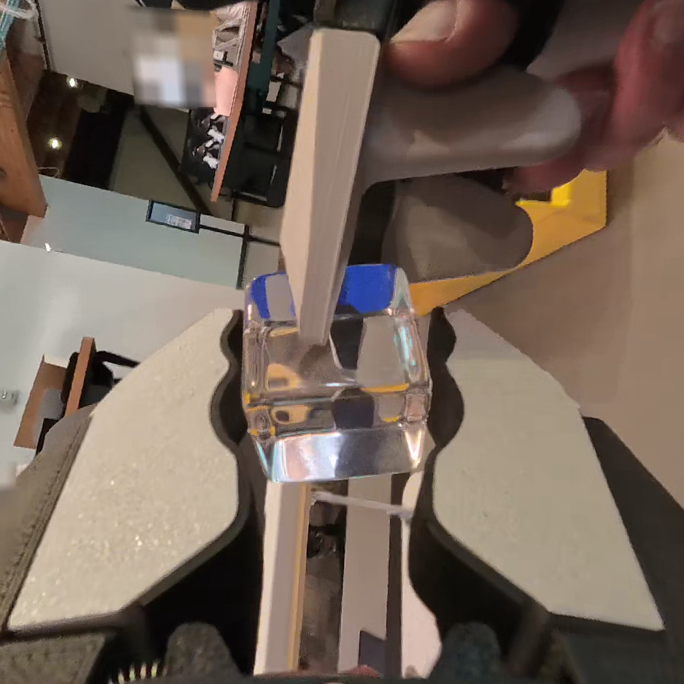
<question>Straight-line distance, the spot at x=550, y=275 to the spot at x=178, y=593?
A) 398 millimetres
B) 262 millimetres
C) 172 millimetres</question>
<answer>A</answer>
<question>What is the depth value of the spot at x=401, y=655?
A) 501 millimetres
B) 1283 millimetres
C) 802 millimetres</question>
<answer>A</answer>
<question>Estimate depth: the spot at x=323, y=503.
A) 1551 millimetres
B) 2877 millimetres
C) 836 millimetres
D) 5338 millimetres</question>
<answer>B</answer>
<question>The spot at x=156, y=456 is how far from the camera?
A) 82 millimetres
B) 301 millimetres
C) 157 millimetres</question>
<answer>A</answer>
